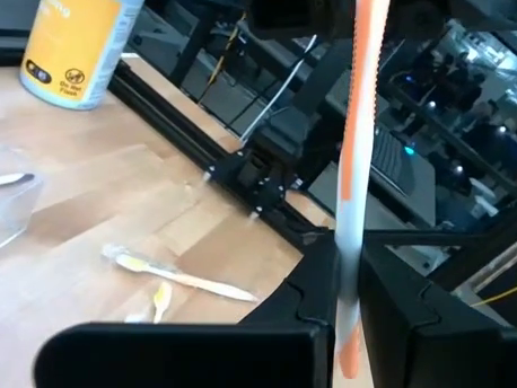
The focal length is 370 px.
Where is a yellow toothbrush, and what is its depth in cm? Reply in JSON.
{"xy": [163, 297], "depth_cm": 42.3}
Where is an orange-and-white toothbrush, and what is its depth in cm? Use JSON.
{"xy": [360, 123], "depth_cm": 9.2}
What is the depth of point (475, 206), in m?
3.086
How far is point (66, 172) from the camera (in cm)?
46.7
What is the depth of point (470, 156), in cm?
334.7
